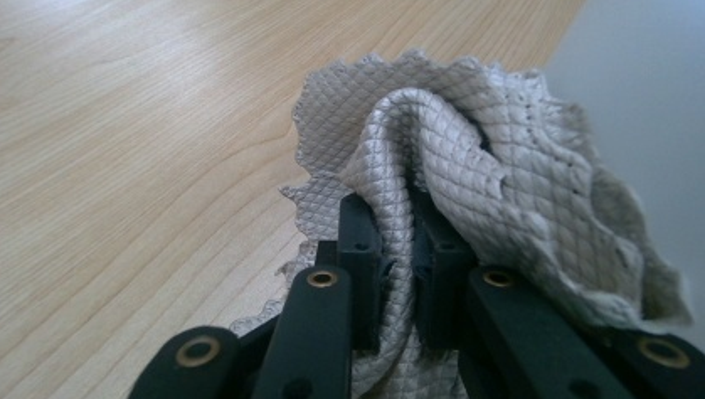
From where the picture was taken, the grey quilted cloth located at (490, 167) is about 7.7 cm away.
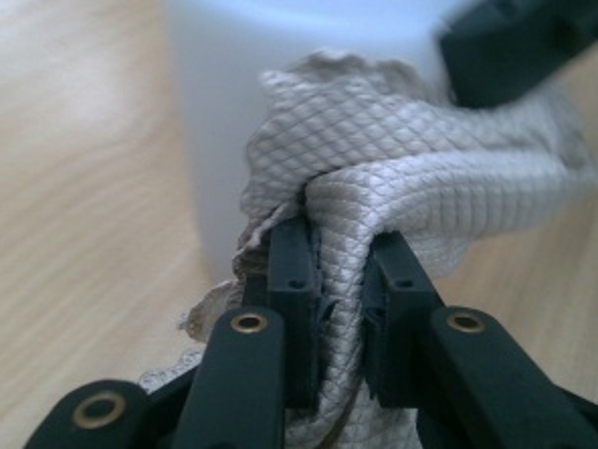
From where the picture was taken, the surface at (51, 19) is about 28.6 cm away.
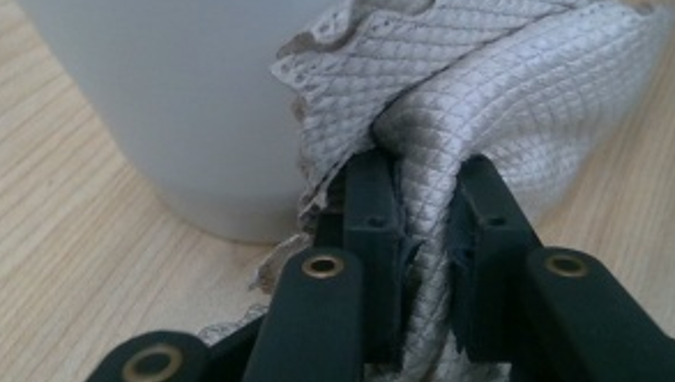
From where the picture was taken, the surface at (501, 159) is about 9.9 cm away.
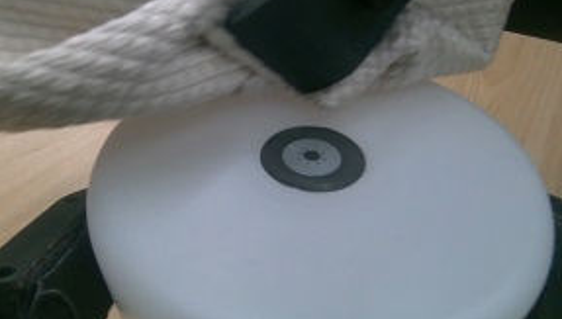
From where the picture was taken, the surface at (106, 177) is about 6.4 cm away.
